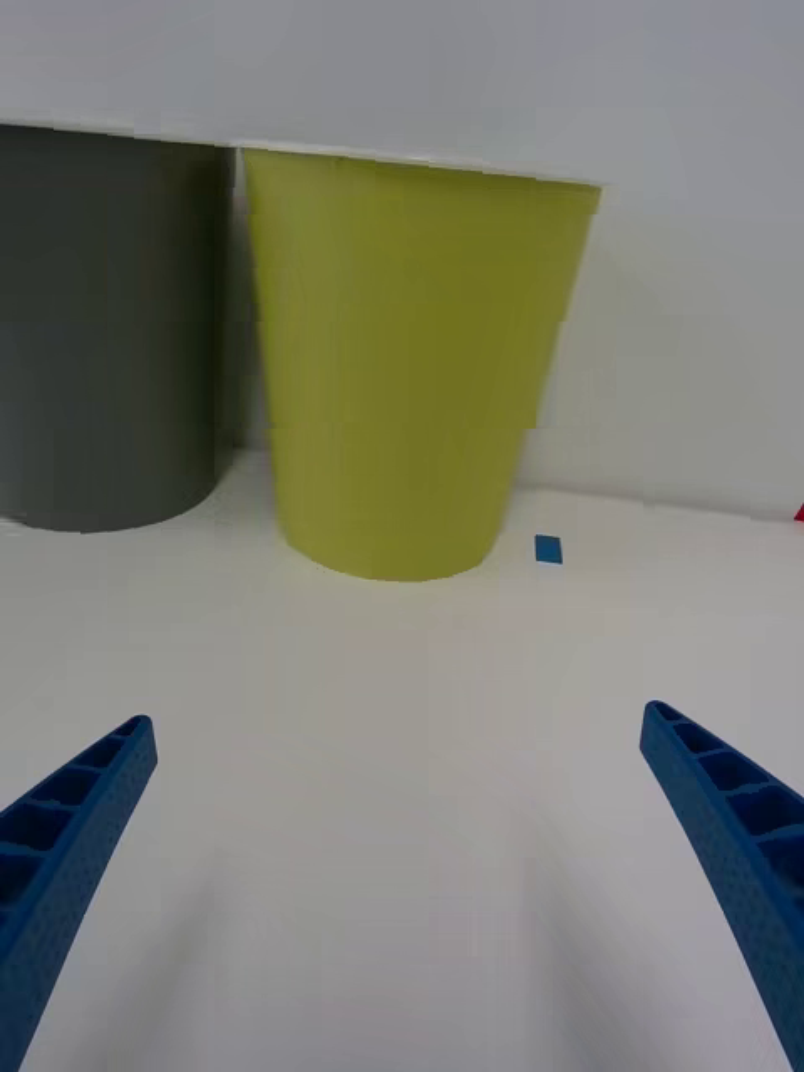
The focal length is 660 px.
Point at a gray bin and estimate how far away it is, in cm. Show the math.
Location: (109, 285)
Edge pixels: (115, 138), (115, 528)
Size in pixels = 528 - 138 = 390 px
True size ≈ 22.3 cm
Depth = focal length · true size / size in pixels = 660 · 22.3 / 390 = 37.7 cm
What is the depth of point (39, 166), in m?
0.303
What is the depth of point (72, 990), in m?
0.197
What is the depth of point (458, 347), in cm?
32.8
